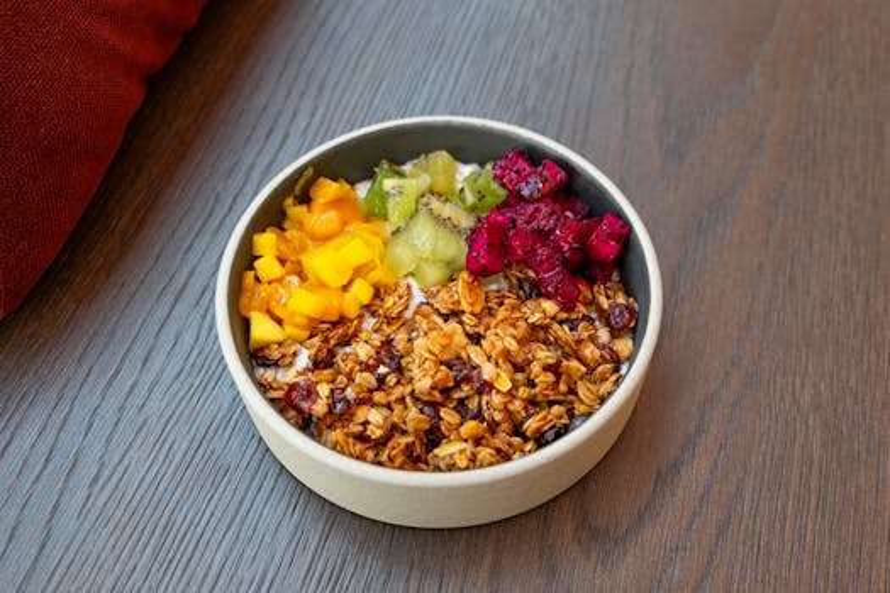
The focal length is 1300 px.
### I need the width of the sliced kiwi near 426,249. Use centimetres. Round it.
About 3 cm, judging by the image.

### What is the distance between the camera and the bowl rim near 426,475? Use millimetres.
It's 443 mm away.

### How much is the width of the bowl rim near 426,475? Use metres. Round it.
I'd put it at 0.15 m.

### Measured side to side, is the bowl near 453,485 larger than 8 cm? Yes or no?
Yes.

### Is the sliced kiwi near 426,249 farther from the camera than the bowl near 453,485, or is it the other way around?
It would be the sliced kiwi.

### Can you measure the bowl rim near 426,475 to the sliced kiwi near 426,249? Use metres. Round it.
About 0.11 m, straight-line.

